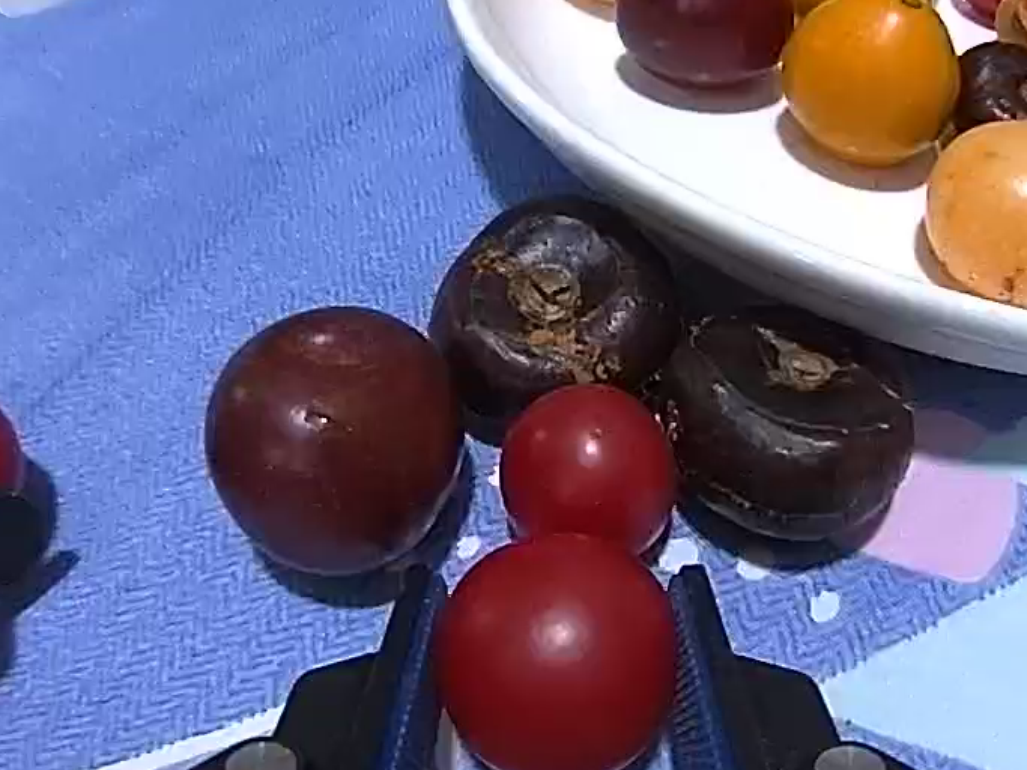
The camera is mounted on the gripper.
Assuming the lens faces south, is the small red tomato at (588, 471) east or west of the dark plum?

west

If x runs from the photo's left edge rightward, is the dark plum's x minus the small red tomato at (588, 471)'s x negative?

yes

